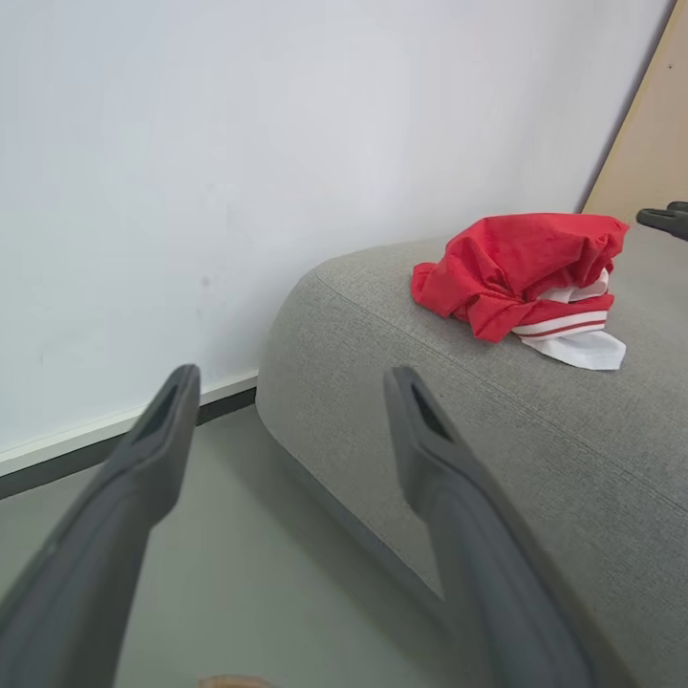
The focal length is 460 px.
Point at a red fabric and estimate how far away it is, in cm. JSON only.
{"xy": [519, 254], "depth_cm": 41.1}
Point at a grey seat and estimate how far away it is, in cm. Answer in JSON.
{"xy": [655, 460], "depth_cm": 34.9}
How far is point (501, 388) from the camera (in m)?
0.408
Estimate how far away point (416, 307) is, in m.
0.478
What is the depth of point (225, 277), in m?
0.645
